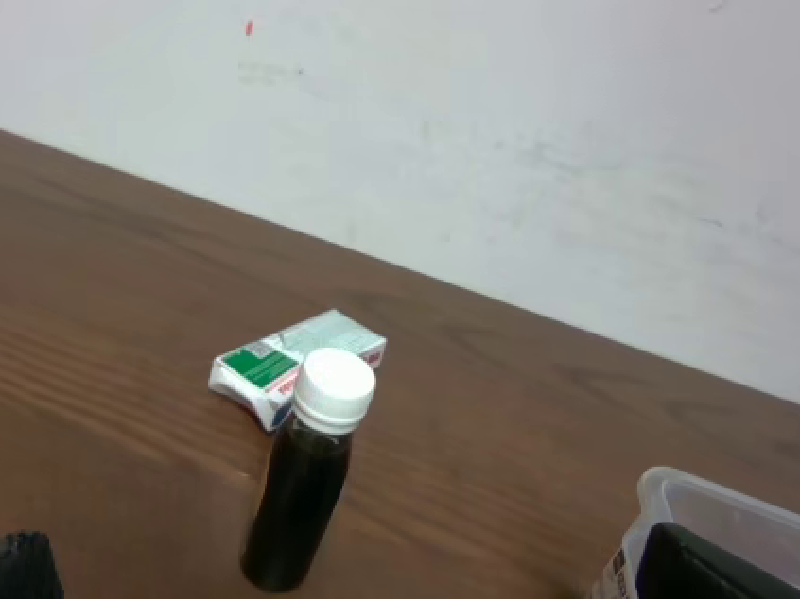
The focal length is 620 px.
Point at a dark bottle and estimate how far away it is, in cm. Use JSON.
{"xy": [335, 384], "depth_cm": 23.0}
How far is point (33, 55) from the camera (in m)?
0.589
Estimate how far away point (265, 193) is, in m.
0.612
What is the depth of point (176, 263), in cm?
50.2
